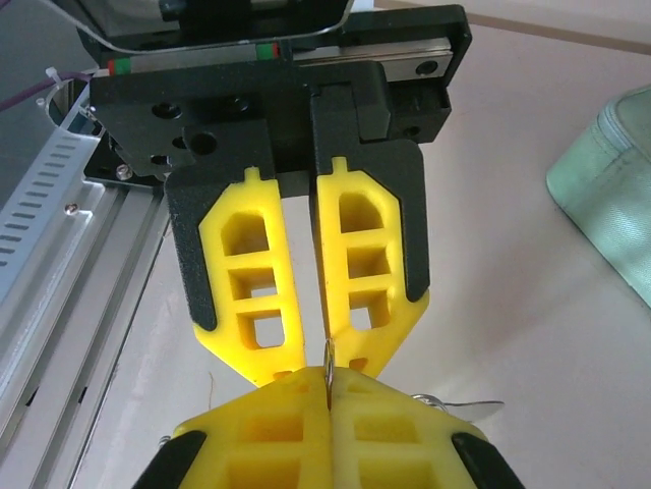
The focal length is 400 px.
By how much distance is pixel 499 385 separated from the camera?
28.9 cm

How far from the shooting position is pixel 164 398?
261 millimetres

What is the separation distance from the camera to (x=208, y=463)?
0.183 feet

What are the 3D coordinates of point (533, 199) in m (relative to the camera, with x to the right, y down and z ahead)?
(0.205, -0.044, 0.388)

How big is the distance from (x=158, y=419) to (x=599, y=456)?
0.297 meters

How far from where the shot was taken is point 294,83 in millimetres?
96

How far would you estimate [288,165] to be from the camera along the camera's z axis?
127 mm

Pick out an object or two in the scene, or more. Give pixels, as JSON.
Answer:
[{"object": "keyring", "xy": [328, 358]}]

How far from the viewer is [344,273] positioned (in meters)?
0.097

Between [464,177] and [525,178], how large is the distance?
0.066 meters

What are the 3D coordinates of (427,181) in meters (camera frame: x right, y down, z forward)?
(0.100, -0.060, 0.384)

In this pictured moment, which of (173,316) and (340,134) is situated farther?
(173,316)

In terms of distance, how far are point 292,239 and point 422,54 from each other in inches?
9.46

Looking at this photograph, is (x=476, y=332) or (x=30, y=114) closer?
(x=476, y=332)

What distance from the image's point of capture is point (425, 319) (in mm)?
310

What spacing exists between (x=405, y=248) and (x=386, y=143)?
0.026 metres

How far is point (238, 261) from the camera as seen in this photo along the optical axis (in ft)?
0.313

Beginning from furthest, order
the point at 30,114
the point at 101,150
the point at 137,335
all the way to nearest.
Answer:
the point at 30,114 → the point at 101,150 → the point at 137,335
